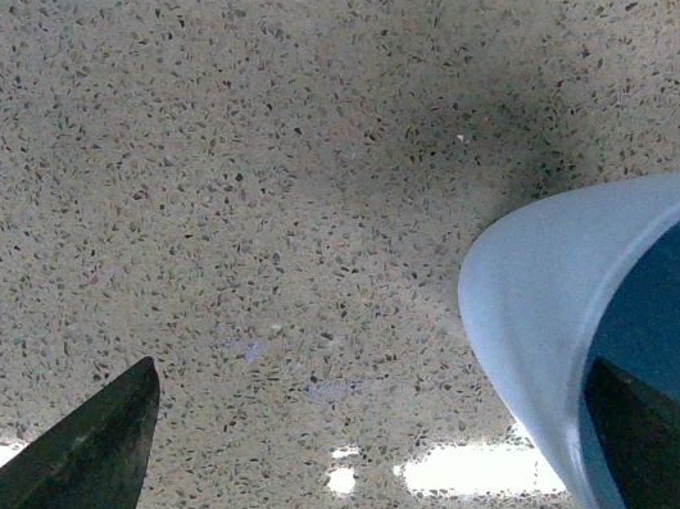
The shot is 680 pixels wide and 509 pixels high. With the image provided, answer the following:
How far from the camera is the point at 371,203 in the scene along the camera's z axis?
18.0 centimetres

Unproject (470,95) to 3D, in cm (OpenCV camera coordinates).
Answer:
(4.5, -5.5, 18.1)

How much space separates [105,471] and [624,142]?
190mm

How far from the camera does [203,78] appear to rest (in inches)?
6.77

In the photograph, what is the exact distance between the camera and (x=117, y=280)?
0.173 meters

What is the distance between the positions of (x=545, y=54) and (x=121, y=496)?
184 mm

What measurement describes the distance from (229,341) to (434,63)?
0.394ft

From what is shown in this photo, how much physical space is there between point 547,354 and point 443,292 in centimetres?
8.9

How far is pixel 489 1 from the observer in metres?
0.180

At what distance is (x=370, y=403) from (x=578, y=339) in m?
0.110

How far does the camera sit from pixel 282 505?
18.5 cm

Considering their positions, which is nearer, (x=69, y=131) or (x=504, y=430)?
(x=69, y=131)

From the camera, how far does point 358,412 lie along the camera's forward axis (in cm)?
18.4

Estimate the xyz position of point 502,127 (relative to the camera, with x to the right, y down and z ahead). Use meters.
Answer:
(0.057, -0.044, 0.182)

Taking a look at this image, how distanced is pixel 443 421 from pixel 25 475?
5.88 inches

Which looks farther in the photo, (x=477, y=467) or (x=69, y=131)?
(x=477, y=467)

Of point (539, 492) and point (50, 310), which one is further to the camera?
point (539, 492)

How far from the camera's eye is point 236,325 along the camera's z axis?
0.178 m

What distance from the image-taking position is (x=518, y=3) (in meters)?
0.181

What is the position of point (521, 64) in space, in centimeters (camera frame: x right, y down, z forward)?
(6.3, -6.6, 18.2)

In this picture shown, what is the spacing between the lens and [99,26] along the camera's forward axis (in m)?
0.168
